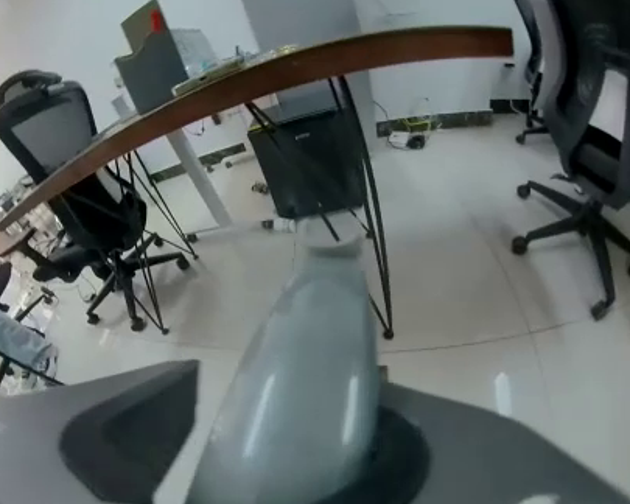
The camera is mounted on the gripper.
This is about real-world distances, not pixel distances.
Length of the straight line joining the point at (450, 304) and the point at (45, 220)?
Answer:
384.7 cm
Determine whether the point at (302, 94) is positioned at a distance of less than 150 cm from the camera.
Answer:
yes
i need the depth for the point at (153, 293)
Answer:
74.4 cm
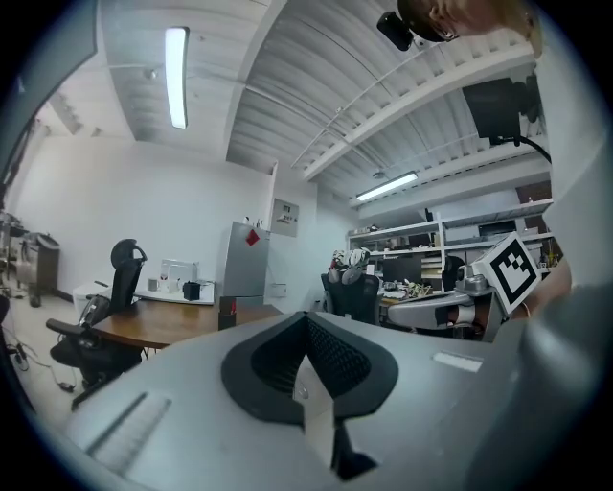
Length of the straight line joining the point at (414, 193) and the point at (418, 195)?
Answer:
10.4 cm
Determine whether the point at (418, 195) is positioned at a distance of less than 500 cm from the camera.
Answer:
yes
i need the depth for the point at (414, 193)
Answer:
277.2 cm
